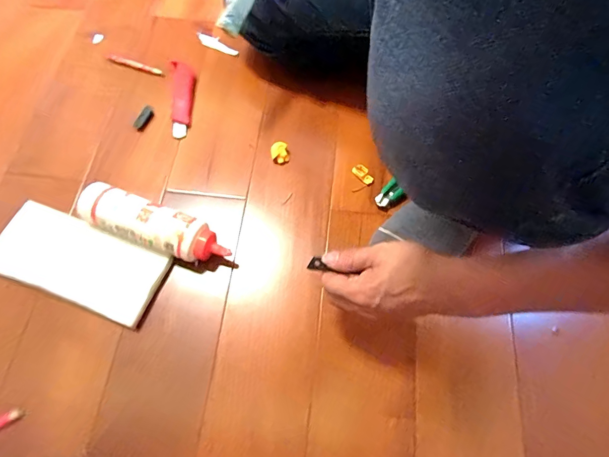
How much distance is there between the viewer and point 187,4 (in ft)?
2.487

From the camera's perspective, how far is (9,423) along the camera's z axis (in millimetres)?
444

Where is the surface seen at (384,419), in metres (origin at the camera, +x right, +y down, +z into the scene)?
(0.096, 0.230, 0.448)

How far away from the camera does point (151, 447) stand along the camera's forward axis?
433mm

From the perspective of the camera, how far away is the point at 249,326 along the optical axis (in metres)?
0.490

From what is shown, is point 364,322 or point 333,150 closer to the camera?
point 364,322

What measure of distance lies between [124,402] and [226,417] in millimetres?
124

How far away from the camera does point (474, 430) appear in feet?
1.544

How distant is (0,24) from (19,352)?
2.115 feet

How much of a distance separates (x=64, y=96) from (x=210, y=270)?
0.403 metres

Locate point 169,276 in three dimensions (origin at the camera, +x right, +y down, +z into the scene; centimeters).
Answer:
(-18.7, 6.7, 52.0)

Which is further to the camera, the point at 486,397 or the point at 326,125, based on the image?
the point at 326,125

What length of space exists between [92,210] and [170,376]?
24.0cm

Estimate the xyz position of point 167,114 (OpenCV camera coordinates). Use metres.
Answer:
(-0.232, -0.193, 0.635)

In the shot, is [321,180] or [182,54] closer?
[321,180]

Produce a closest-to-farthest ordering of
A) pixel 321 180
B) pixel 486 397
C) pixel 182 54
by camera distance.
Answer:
1. pixel 486 397
2. pixel 321 180
3. pixel 182 54

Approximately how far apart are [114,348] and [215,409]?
151 millimetres

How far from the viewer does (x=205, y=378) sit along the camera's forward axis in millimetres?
465

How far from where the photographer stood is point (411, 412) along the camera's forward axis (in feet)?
1.466

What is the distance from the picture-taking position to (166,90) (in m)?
0.658

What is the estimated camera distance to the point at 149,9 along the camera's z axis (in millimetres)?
760

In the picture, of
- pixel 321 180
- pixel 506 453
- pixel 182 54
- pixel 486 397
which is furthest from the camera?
pixel 182 54

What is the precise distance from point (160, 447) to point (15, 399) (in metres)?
0.184
